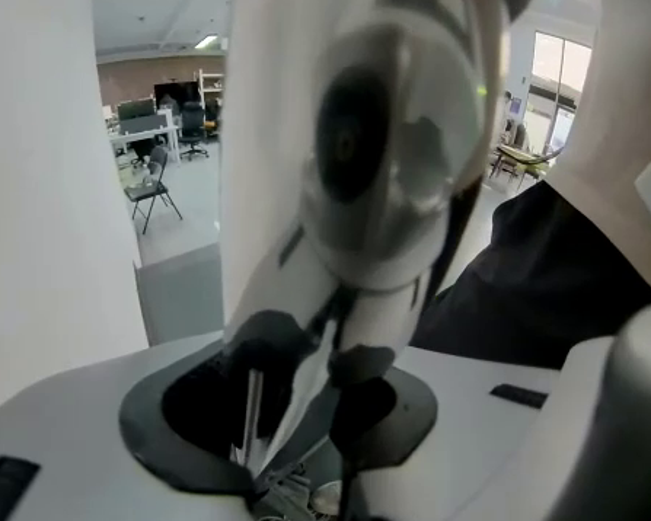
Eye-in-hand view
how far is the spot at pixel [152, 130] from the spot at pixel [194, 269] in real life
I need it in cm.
300.1 cm.

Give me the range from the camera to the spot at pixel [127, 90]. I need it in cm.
241.2 cm.

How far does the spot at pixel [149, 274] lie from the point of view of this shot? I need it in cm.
107.0 cm.

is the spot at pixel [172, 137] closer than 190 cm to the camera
No.

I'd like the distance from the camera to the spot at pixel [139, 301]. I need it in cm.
86.9 cm.

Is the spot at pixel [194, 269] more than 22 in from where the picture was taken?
Yes.

